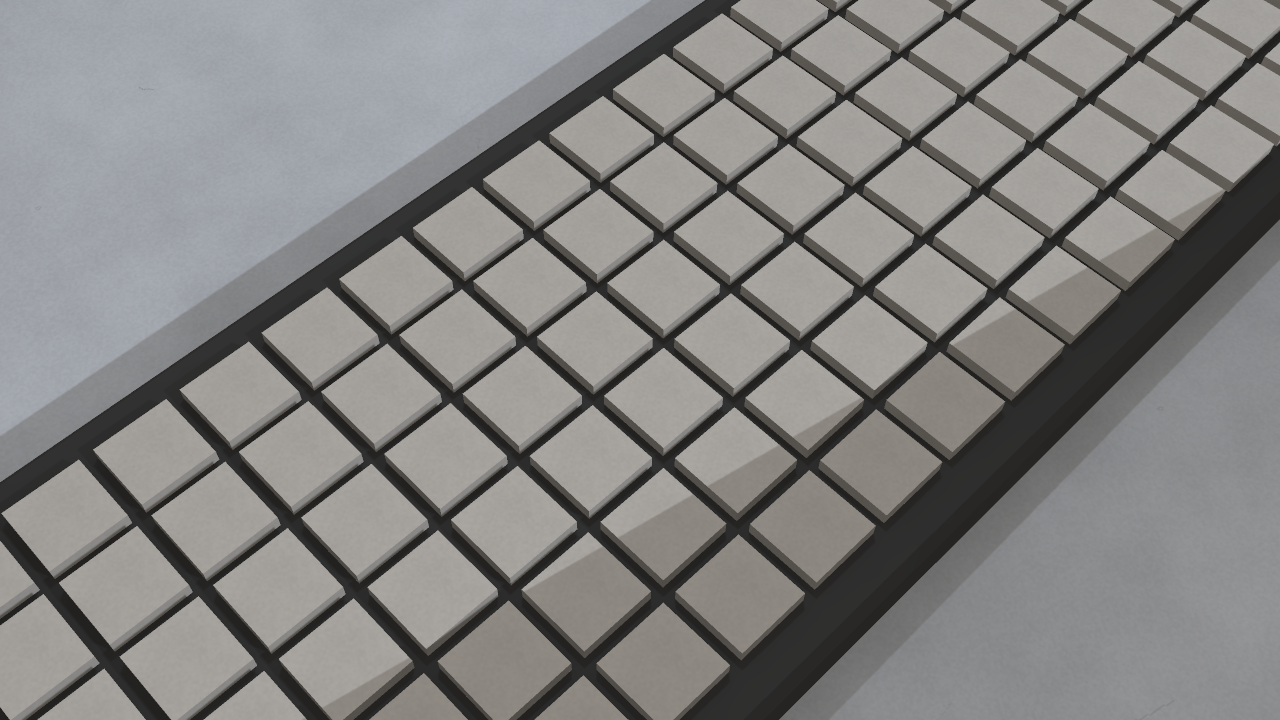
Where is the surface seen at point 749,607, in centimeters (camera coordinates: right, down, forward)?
(1.9, 4.3, 25.0)

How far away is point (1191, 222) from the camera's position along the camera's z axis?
299mm

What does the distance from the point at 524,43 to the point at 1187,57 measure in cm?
15.4

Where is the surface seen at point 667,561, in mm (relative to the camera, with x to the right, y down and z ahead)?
(5, 36, 254)

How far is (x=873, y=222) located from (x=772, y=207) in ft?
0.069

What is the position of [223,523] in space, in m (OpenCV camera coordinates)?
(-0.075, 0.029, 0.258)

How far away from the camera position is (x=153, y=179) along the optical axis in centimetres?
32.5

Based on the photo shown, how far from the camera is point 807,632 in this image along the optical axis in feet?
0.822

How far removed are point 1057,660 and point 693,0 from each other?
0.607ft

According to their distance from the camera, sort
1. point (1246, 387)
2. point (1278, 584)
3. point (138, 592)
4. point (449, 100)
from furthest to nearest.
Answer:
point (449, 100) > point (1246, 387) > point (1278, 584) > point (138, 592)

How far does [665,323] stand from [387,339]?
0.055m

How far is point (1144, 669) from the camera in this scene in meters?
0.262

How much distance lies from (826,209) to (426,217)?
8.4 centimetres

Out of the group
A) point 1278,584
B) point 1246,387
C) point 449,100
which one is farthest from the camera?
point 449,100

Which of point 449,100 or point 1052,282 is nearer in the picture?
point 1052,282

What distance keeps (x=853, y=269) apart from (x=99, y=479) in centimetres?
15.1

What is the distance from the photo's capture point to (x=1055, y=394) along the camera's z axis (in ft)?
0.914

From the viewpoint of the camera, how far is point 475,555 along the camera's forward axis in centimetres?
25.8

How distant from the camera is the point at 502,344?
0.280 meters

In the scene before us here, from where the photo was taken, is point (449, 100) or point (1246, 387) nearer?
point (1246, 387)

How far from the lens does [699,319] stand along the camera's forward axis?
0.932 feet

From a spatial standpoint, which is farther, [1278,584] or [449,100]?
[449,100]

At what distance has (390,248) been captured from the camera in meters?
0.293
